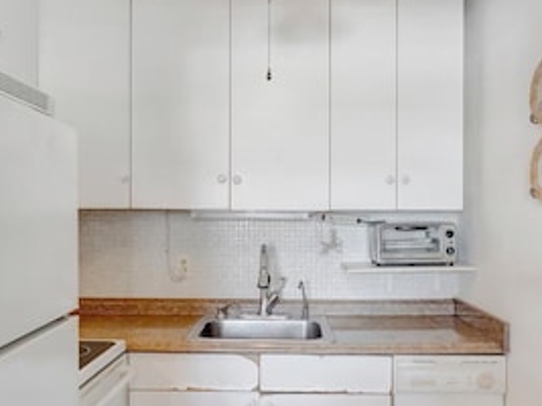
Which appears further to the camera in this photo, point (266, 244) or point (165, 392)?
point (266, 244)

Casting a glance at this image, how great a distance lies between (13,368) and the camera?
1.01 m

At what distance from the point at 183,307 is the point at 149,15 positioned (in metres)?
1.34

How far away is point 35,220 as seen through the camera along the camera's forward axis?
1.10 metres

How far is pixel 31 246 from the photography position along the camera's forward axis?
1.08 m

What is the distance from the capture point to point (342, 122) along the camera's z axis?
2.30m

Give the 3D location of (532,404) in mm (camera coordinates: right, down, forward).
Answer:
(895, 693, 1750)

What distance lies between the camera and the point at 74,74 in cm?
228

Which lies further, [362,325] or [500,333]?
[362,325]

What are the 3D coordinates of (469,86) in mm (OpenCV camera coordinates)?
(902, -521, 2397)

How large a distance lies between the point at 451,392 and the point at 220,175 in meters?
1.28

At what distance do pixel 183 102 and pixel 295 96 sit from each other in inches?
19.0

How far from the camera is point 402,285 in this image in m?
2.57

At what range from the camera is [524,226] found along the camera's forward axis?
1845mm

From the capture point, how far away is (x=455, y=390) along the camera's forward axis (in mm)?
1972

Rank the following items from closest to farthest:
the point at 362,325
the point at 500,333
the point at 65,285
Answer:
the point at 65,285
the point at 500,333
the point at 362,325

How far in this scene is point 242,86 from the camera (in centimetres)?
232

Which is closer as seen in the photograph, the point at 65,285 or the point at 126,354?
the point at 65,285

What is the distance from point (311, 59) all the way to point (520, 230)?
43.5 inches

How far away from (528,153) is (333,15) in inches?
40.0

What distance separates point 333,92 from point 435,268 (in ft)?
2.90

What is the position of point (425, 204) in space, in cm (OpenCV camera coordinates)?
(67, 1, 228)

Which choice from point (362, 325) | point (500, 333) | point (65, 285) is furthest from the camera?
point (362, 325)
